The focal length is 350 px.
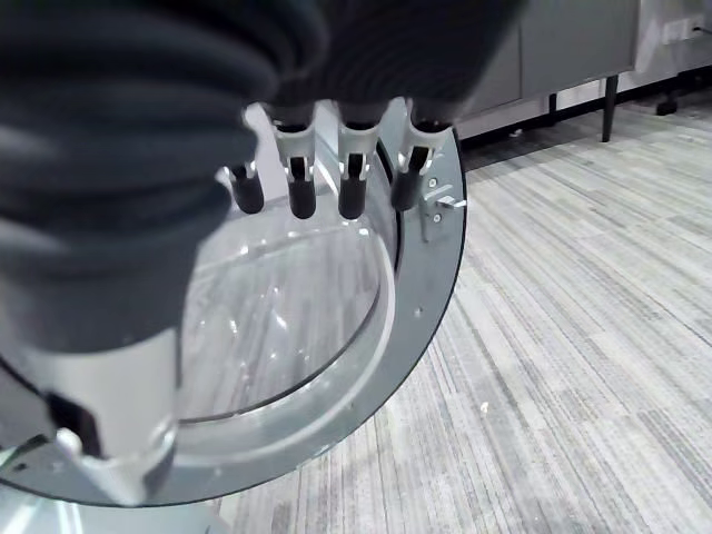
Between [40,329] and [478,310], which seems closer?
[40,329]

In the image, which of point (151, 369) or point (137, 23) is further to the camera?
point (151, 369)

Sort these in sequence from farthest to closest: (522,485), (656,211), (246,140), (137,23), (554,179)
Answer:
1. (554,179)
2. (656,211)
3. (522,485)
4. (246,140)
5. (137,23)

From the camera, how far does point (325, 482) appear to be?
66.6 centimetres

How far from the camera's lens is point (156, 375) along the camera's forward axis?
0.287 feet

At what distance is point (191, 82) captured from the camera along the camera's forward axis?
53mm

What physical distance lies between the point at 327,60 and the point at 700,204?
1.64m

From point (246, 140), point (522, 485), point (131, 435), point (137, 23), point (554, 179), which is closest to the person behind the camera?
point (137, 23)

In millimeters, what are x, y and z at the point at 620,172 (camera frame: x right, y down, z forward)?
(1237, -519, 1588)

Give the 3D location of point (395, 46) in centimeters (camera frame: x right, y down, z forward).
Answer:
(0.9, -4.7, 6.9)

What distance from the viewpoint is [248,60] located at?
0.06 m

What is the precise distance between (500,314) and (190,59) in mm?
985

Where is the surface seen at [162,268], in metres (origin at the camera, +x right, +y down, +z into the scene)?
(-0.037, -0.004, 0.070)

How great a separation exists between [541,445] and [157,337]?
0.71 meters

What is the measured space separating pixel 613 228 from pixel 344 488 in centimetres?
118.3

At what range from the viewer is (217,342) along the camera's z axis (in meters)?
0.24

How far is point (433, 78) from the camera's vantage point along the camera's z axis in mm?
77

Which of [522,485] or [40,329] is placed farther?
[522,485]

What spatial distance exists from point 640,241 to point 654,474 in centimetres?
80.7

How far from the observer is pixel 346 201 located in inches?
7.39

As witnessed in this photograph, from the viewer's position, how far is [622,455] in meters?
0.56

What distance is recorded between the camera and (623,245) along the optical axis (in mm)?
1068

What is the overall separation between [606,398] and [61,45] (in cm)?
83.6
